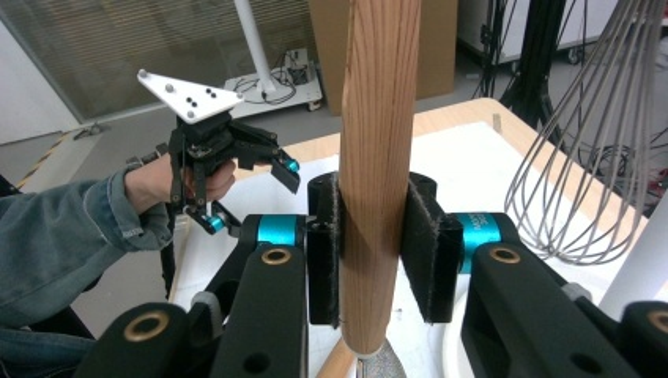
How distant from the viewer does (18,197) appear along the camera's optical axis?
421 millimetres

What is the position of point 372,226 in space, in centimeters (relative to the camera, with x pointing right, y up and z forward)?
(1.0, -1.0, 9.2)

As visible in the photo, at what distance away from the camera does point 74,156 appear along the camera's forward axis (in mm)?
2214

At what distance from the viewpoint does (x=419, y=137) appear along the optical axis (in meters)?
0.58

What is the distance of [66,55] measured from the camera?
229.3 cm

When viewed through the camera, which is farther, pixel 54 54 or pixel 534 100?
pixel 54 54

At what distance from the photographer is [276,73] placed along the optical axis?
7.750 feet

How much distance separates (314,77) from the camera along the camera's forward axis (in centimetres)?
222.5

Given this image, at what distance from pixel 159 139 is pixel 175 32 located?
0.77 meters

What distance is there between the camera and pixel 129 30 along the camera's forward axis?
7.428ft

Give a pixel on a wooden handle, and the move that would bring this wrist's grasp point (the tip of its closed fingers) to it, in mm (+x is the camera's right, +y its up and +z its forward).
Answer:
[377,118], offset (1, 23, -32)

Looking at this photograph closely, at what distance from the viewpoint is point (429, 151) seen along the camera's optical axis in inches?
21.70

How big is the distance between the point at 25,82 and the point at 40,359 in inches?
106.32

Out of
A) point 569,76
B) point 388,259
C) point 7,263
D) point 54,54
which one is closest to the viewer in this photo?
point 388,259

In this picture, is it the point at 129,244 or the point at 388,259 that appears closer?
the point at 388,259

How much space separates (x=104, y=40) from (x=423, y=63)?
6.840 ft

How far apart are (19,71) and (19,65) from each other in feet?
0.14

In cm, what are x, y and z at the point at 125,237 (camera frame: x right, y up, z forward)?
(-25.4, -6.0, 41.4)
